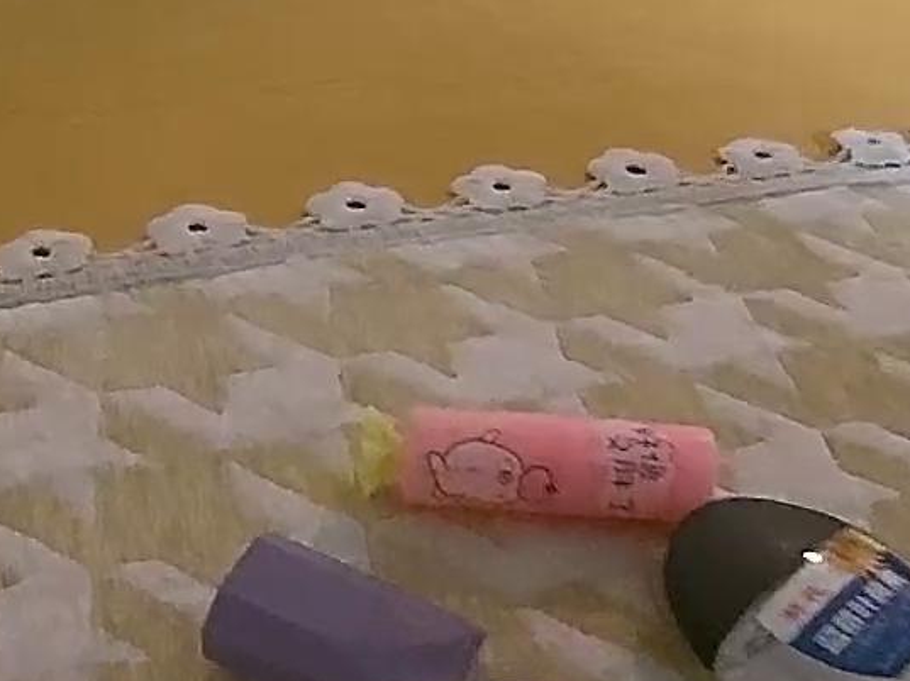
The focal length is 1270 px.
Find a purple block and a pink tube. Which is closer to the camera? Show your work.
Purple block: at (339, 632), depth ≈ 18.1 cm
Pink tube: at (560, 471), depth ≈ 20.6 cm
Comparison: 18.1 < 20.6
Closer to the camera: purple block
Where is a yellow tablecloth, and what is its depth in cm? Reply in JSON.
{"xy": [255, 82], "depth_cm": 32.8}
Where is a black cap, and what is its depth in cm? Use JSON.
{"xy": [751, 575], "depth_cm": 19.0}
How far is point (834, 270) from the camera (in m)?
0.28
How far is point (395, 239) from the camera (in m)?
0.28
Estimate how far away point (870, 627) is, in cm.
18.1
